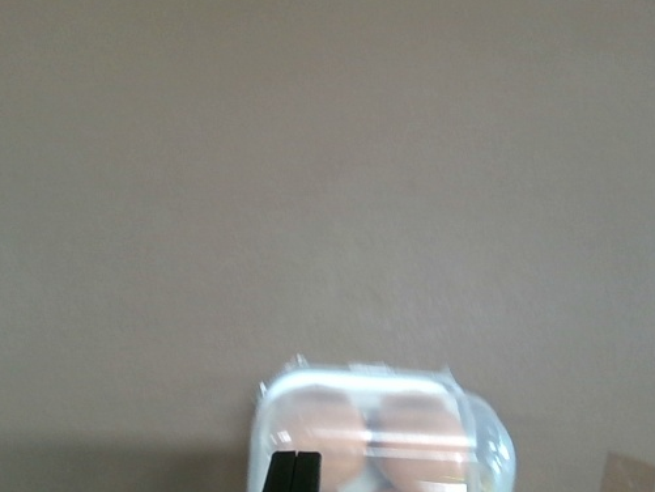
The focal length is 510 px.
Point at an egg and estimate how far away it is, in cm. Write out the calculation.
Location: (317, 420)
Edge pixels: (282, 397), (363, 468)
Span in pixels = sqrt((363 - 282)^2 + (468 - 397)^2) = 108 px
True span ≈ 4.8 cm
Distance from the camera = focal length * true span / span in pixels = 510 * 4.8 / 108 = 22.7 cm
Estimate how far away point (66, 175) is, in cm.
27.4
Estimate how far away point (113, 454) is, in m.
0.255
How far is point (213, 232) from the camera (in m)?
0.275
